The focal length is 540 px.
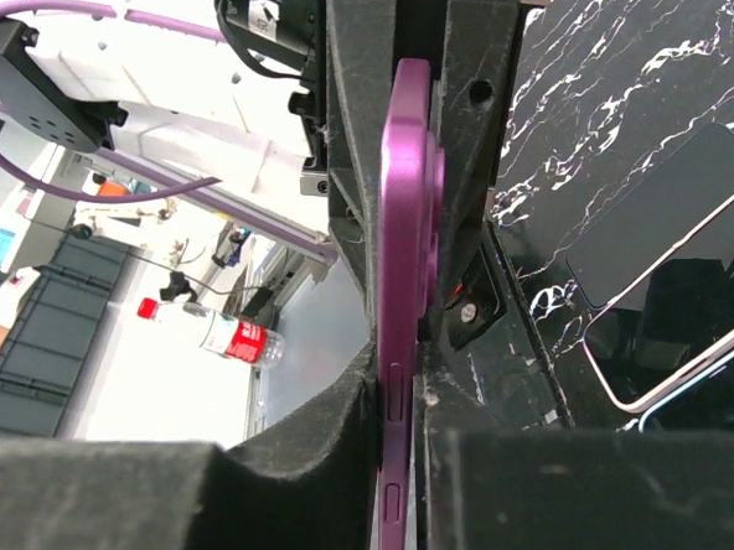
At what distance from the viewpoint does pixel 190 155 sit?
0.451m

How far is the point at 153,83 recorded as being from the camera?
355mm

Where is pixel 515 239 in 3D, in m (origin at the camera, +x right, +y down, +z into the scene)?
(0.142, -0.034, 0.503)

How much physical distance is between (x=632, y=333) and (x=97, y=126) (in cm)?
41.4

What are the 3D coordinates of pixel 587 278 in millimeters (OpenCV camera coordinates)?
(169, 2, 395)

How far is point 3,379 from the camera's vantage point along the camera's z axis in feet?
7.365

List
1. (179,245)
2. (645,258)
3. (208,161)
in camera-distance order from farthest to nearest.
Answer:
(179,245) > (208,161) > (645,258)

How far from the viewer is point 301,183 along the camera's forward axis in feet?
0.740

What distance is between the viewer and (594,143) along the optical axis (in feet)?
1.509

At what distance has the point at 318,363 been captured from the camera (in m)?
0.780

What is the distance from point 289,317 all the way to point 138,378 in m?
1.782

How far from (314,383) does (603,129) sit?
1.645ft

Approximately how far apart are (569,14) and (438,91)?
50.6cm

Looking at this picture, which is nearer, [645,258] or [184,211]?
[645,258]

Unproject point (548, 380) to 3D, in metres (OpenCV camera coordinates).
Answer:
(0.140, 0.082, 0.400)

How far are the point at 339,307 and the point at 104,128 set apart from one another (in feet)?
1.394

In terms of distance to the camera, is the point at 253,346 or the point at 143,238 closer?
the point at 253,346

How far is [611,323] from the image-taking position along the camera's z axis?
35.5 cm

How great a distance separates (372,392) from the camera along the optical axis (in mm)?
107

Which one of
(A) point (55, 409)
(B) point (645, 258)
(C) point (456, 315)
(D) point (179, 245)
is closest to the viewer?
(B) point (645, 258)

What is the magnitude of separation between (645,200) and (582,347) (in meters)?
0.118

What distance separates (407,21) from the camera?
0.167 m

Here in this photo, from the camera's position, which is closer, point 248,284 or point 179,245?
point 248,284
